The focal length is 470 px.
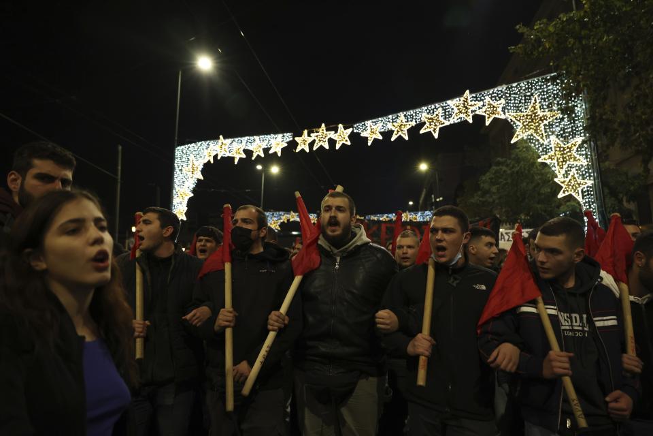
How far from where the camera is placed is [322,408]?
13.1 feet

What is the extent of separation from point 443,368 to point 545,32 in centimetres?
807

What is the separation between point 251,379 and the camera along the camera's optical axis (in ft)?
12.6

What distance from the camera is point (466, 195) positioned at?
37125mm

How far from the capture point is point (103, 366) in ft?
6.53

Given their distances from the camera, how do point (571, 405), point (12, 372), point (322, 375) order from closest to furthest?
point (12, 372), point (571, 405), point (322, 375)

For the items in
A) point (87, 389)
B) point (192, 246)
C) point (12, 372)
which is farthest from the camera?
point (192, 246)

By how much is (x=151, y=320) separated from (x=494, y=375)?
10.0 feet

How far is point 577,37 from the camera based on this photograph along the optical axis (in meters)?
9.01

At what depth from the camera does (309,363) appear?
13.5ft

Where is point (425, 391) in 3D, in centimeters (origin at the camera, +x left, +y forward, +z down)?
(-76, 364, 133)

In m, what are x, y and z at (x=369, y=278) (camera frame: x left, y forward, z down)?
(-0.38, 4.24, 0.54)

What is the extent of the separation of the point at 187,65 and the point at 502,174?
16.1m

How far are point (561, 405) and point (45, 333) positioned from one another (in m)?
3.11

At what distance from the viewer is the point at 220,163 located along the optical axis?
3500cm

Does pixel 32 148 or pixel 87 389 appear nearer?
pixel 87 389

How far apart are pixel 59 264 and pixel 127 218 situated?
183 feet

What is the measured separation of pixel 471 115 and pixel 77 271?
363 inches

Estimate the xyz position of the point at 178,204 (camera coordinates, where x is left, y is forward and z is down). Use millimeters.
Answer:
(4570, 14648, -431)

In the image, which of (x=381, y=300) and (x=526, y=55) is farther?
(x=526, y=55)

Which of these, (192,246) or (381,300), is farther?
(192,246)

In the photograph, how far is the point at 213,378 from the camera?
14.0 ft

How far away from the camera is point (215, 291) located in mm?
4527
